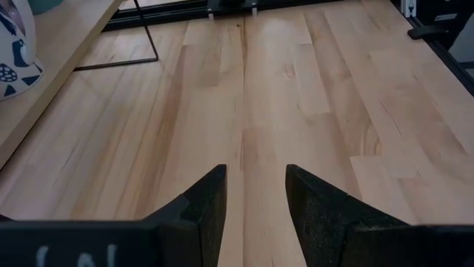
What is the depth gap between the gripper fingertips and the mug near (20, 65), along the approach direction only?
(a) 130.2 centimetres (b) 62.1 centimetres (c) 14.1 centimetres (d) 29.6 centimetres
(c)
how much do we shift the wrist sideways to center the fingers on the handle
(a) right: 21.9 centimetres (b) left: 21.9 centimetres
(b)
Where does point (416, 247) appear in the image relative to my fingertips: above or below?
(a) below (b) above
(a)
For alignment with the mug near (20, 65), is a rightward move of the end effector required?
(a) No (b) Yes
(a)
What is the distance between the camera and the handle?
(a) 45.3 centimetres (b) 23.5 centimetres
(b)
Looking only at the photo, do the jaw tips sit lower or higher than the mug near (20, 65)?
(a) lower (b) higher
(a)
